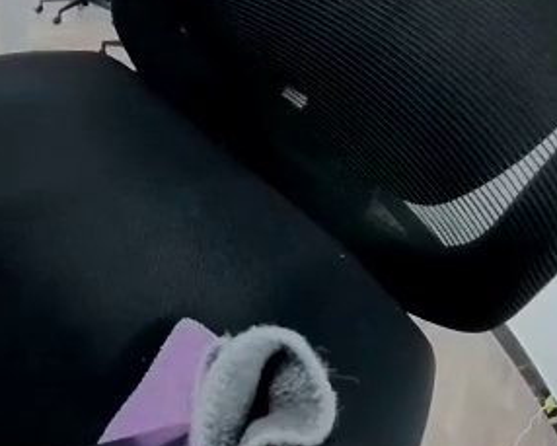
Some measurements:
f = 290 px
* **distance between the surface at [143, 339] and the surface at [446, 108] (m):** 0.204
* **farther from camera (the surface at [265, 312] vs the surface at [365, 320]):** surface at [365, 320]
* **distance between the surface at [487, 326] and the surface at [265, 312] (m):** 0.176
